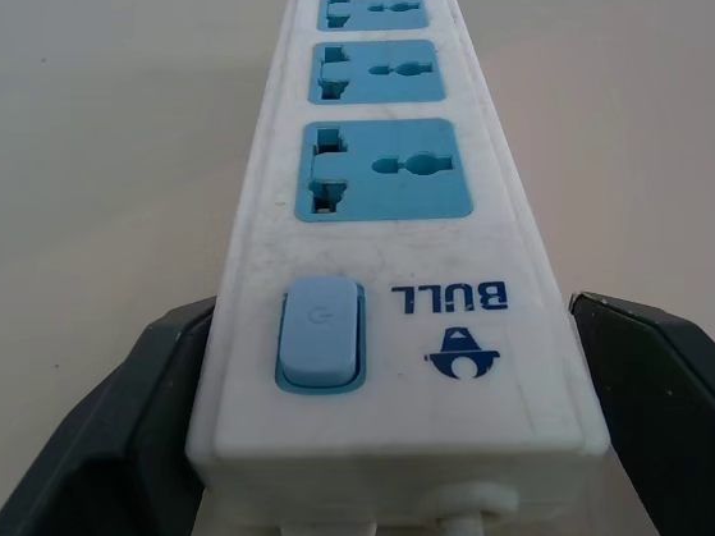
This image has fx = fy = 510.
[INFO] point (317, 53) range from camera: 12.5cm
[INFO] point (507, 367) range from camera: 6.6cm
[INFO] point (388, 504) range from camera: 6.9cm
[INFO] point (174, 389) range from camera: 6.7cm
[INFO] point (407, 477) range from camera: 6.4cm
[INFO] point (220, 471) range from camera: 6.2cm
